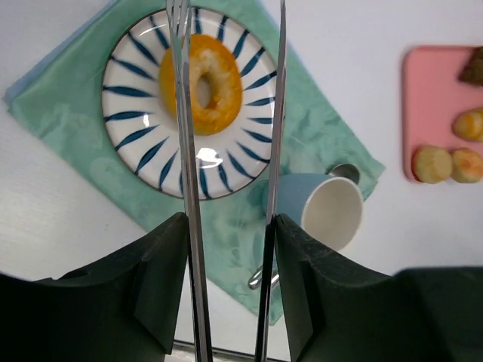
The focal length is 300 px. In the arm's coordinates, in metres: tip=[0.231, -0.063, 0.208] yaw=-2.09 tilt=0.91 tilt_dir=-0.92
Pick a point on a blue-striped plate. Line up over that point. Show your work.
Blue-striped plate: pixel (232, 156)
Going straight down, the gripper lands at: (161, 189)
Offset right in the picture ≈ 0.082 m
Offset up in the picture ≈ 0.034 m
Picture right, in the arm's axes = (cos(yaw), sin(yaw)) = (cos(-2.09), sin(-2.09)) = (-0.496, -0.868)
Picture up, in the arm's axes = (-sin(yaw), cos(yaw)) = (0.868, -0.496)
Move = offset right * picture right + offset up * picture up = 0.082 * (-0.496, -0.868) + 0.034 * (0.868, -0.496) = (-0.011, -0.088) m
New position = tip + move = (0.231, -0.063) + (-0.011, -0.088) = (0.220, -0.151) m
Distance to move = sqrt((-0.011)^2 + (-0.088)^2) = 0.089 m
Lined up before moving (within 0.02 m)? 0.089 >= 0.02, so no
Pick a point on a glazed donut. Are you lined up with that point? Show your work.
Glazed donut: pixel (212, 60)
Going straight down, the gripper lands at: (161, 189)
Offset right in the picture ≈ 0.045 m
Offset up in the picture ≈ 0.127 m
Picture right, in the arm's axes = (cos(yaw), sin(yaw)) = (cos(-2.09), sin(-2.09)) = (-0.496, -0.868)
Picture up, in the arm's axes = (-sin(yaw), cos(yaw)) = (0.868, -0.496)
Move = offset right * picture right + offset up * picture up = 0.045 * (-0.496, -0.868) + 0.127 * (0.868, -0.496) = (0.088, -0.102) m
New position = tip + move = (0.231, -0.063) + (0.088, -0.102) = (0.319, -0.165) m
Distance to move = sqrt(0.088^2 + (-0.102)^2) = 0.135 m
Lined up (within 0.02 m)? 0.135 >= 0.02, so no
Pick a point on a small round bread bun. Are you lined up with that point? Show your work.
Small round bread bun: pixel (432, 161)
Going straight down, the gripper lands at: (161, 189)
Offset right in the picture ≈ 0.408 m
Offset up in the picture ≈ 0.025 m
Picture right, in the arm's axes = (cos(yaw), sin(yaw)) = (cos(-2.09), sin(-2.09)) = (-0.496, -0.868)
Picture up, in the arm's axes = (-sin(yaw), cos(yaw)) = (0.868, -0.496)
Move = offset right * picture right + offset up * picture up = 0.408 * (-0.496, -0.868) + 0.025 * (0.868, -0.496) = (-0.181, -0.367) m
New position = tip + move = (0.231, -0.063) + (-0.181, -0.367) = (0.050, -0.430) m
Distance to move = sqrt((-0.181)^2 + (-0.367)^2) = 0.409 m
Lined up (within 0.02 m)? 0.409 >= 0.02, so no
